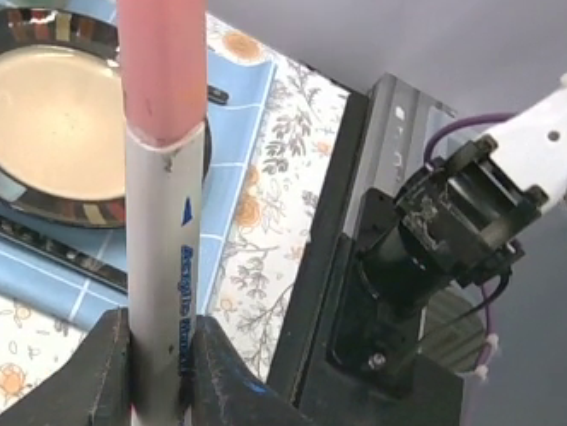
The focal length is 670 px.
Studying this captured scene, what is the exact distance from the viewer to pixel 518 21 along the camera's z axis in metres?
0.72

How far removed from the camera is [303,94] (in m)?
0.69

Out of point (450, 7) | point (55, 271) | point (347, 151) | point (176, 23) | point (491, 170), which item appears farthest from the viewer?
point (450, 7)

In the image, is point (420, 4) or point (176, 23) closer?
point (176, 23)

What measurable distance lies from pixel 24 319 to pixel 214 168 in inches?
8.17

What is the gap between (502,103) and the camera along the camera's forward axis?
0.78 metres

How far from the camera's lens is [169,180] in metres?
0.10

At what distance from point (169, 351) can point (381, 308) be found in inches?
17.30

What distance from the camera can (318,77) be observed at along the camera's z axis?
0.72 meters

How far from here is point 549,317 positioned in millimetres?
661

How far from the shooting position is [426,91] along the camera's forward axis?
0.79m

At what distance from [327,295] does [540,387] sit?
20.5 cm

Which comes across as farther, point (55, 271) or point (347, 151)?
point (347, 151)

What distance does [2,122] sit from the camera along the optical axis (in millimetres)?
473

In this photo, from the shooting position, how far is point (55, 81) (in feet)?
1.71

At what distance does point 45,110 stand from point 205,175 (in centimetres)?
13.4

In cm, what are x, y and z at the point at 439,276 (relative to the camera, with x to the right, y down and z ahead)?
(11.2, 4.7, 51.5)

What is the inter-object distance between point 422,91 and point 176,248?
0.71 metres

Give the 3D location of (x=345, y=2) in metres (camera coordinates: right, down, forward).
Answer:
(0.062, -0.218, 0.727)

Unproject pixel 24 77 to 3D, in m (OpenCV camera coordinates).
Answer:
(-0.203, -0.107, 0.508)

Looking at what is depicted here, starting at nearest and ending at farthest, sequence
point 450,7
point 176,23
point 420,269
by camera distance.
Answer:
point 176,23 < point 420,269 < point 450,7

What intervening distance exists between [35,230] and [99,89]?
6.07 inches

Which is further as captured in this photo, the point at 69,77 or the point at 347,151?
the point at 347,151
